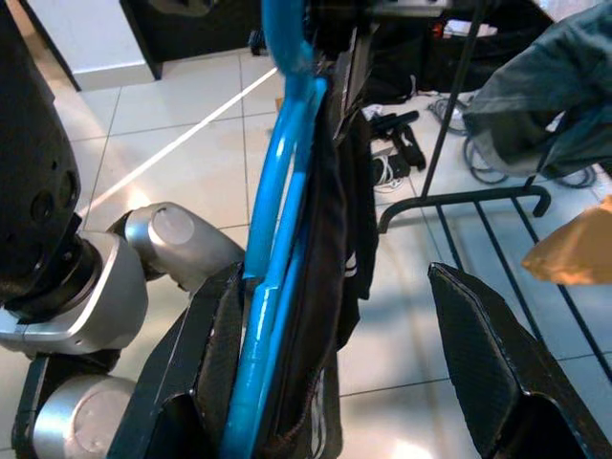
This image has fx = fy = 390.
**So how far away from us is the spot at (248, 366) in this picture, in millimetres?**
Somewhere near 91 millimetres.

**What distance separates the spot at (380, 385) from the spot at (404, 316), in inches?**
7.3 inches or so.

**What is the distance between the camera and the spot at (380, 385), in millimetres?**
Somewhere near 915 millimetres.

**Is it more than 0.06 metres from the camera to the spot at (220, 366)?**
Yes.

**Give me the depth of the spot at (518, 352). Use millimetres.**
Depth: 71 millimetres.

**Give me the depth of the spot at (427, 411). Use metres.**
Roughly 0.878 metres.

